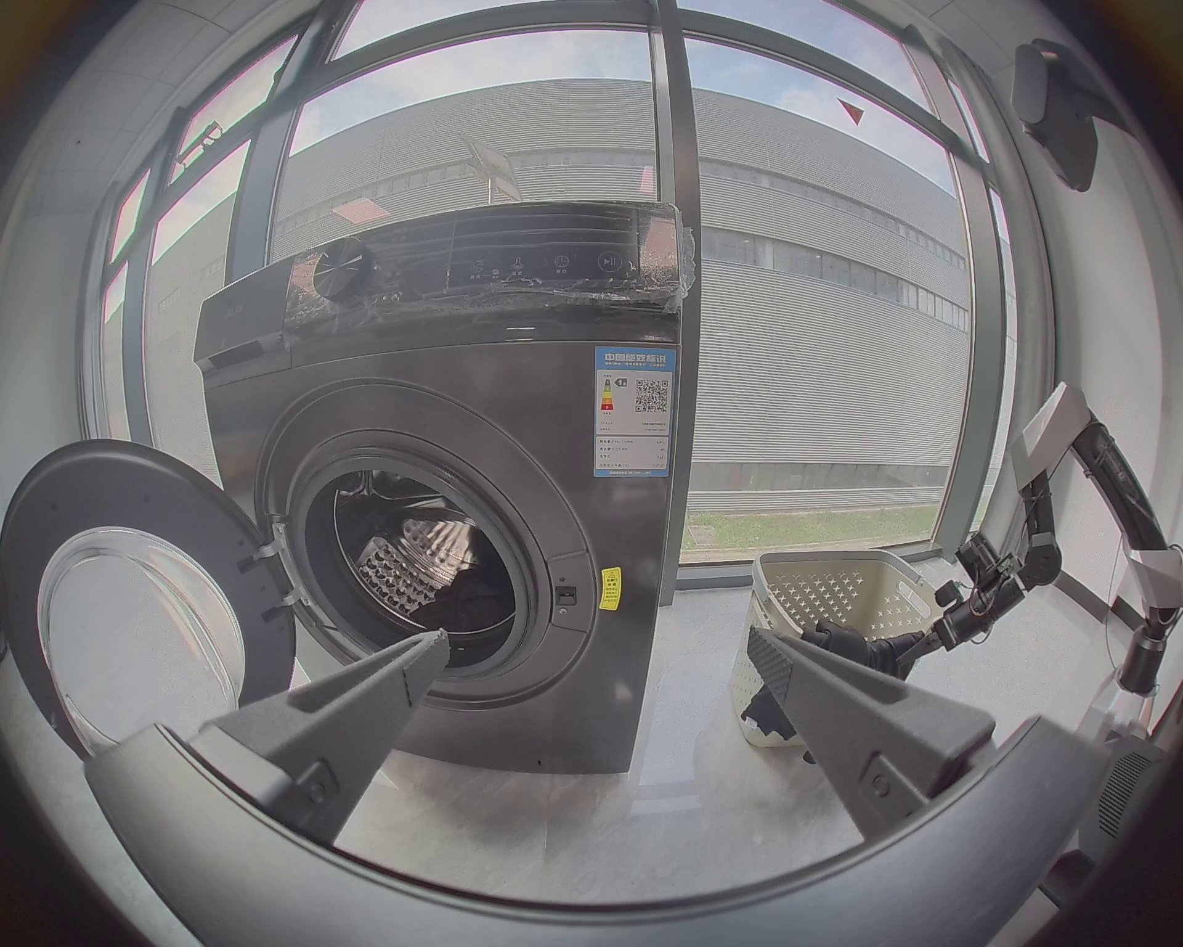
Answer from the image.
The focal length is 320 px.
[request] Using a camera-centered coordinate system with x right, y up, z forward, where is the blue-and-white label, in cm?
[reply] (3.7, 7.6, 25.6)
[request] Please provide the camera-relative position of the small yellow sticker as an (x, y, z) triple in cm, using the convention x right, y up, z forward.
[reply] (2.1, -13.0, 32.2)
